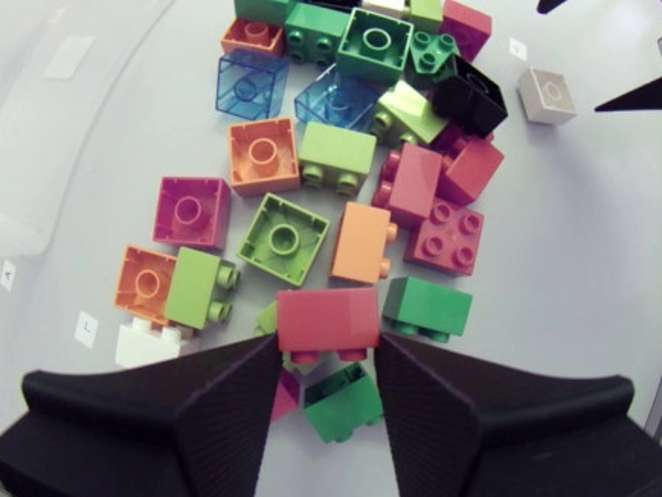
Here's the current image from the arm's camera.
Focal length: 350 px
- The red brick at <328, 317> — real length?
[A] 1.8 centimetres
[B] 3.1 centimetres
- [B]
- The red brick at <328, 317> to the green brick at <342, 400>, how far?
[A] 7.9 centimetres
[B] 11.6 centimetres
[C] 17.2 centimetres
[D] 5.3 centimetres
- [D]
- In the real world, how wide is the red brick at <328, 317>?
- 1.9 centimetres.
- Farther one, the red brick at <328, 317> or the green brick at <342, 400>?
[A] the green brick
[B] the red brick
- [A]
